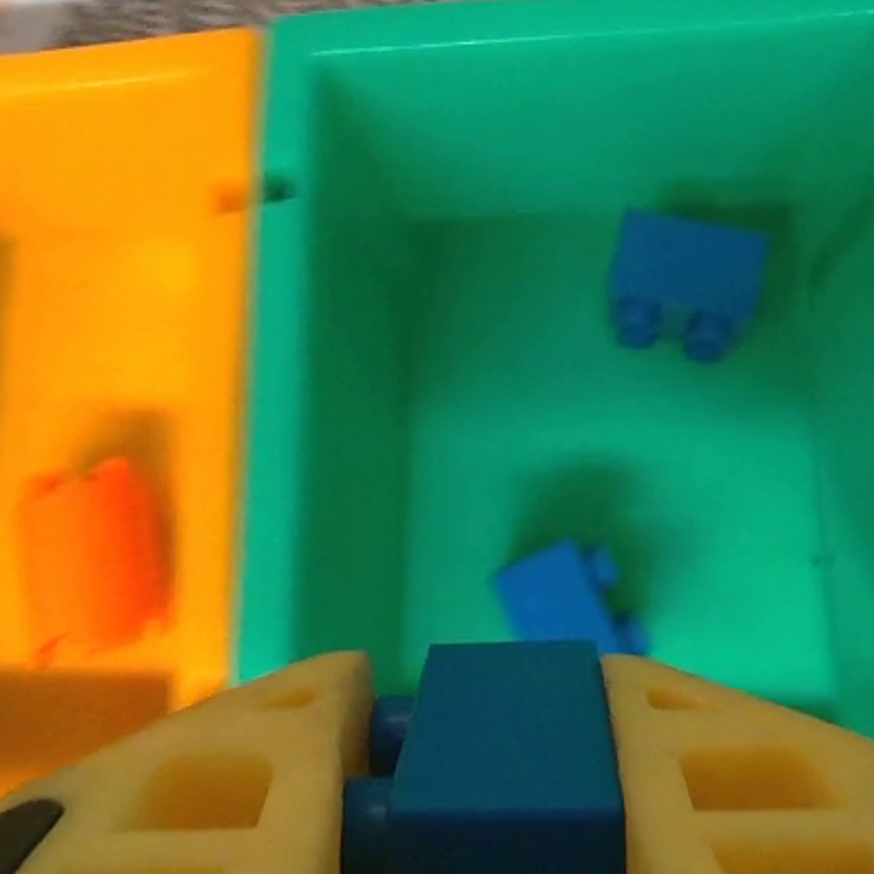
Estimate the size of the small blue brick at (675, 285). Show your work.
Physical span: about 3.1 cm
Edges: (612, 274), (757, 301)
Apparent span = sqrt((757 - 612)^2 + (301 - 274)^2) = 147 px
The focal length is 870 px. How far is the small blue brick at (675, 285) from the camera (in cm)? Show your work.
Distance = focal length * physical span / apparent span = 870 * 3.1 / 147 = 18.3 cm
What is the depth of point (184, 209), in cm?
22.1
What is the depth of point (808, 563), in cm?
19.8
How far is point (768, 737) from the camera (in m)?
0.071
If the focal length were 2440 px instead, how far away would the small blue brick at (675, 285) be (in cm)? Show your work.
Distance = focal length * physical span / apparent span = 2440 * 3.1 / 147 = 51.5 cm
